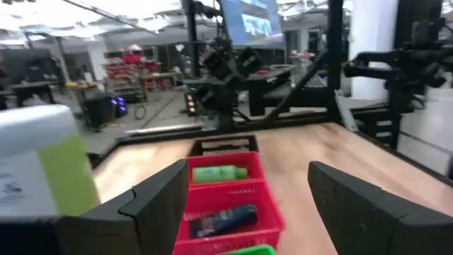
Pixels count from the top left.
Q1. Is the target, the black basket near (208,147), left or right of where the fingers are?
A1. left

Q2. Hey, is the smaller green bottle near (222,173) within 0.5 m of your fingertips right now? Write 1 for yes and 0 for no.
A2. 1

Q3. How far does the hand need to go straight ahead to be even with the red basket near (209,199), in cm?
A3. ~18.7 cm

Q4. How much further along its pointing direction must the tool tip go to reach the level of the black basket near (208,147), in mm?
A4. ~378 mm

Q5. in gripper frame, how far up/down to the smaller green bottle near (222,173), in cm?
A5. 13.1 cm down

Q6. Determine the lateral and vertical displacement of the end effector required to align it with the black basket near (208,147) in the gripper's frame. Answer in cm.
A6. 5.7 cm left; 16.0 cm down

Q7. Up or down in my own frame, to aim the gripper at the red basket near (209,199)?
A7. down

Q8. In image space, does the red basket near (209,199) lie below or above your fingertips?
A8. below

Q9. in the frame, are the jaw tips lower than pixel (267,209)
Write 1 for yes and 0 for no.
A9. 0

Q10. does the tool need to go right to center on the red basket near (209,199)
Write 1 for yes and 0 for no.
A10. 0

